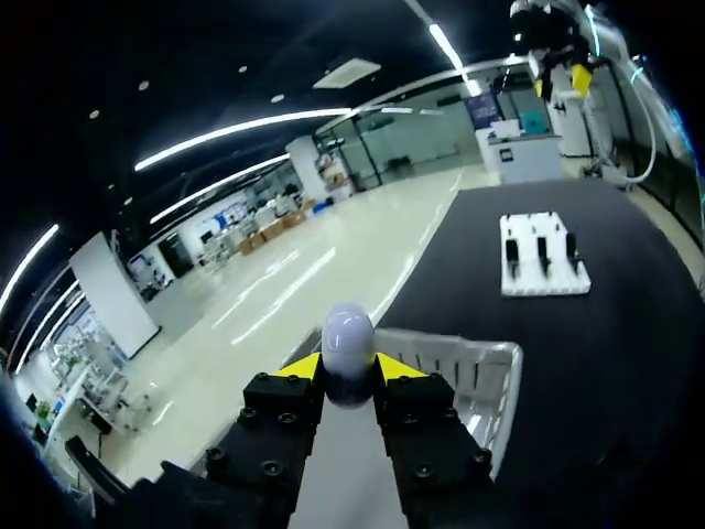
Input: I want to know how far point (313, 104) is from the camera. A rough figure will do.
Output: about 13 feet
Input: Which sits in front relative to the camera, point (199, 265) or point (372, 409)?
Output: point (372, 409)
Input: What's the distance from my viewpoint to point (320, 138)? A rough figure will do.
Output: about 18 feet
Input: Which one is closer up, the case at (348, 344) or point (432, 192)?
Output: the case at (348, 344)
Input: How far away from the viewer does point (421, 130) sit? A rough figure will do.
Output: about 15 feet
Input: What's the 3D distance the case at (348, 344) to point (432, 192)? A rough figure will do.
Output: about 13 feet
Input: Less than 0.2 feet from the camera: is that where point (507, 386) is?
Output: nope
